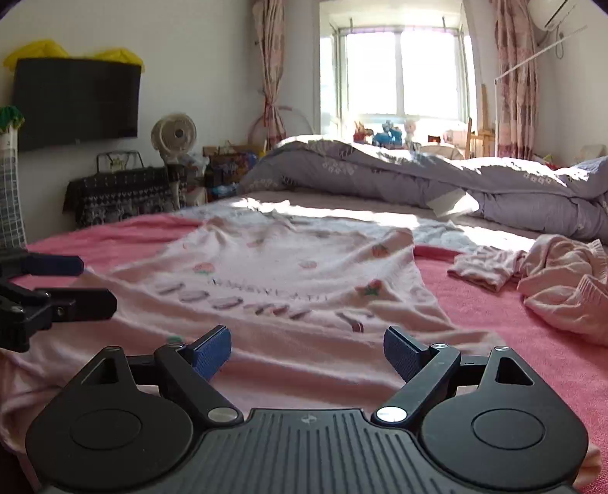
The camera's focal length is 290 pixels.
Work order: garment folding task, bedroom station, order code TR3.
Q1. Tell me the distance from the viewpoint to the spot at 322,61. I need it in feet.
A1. About 7.8ft from the camera.

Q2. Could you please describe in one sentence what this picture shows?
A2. A black gripper with blue-tipped fingers is in front of a pale pink printed garment spread out on a bed in a bright bedroom with a window, a fan and a wall-mounted television.

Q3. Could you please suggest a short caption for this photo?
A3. Robot gripper facing clothes on a bed

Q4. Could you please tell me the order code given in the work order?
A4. The order code is TR3.

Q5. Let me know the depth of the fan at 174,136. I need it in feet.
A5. It's 4.7ft away.

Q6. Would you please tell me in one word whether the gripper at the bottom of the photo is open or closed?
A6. Open

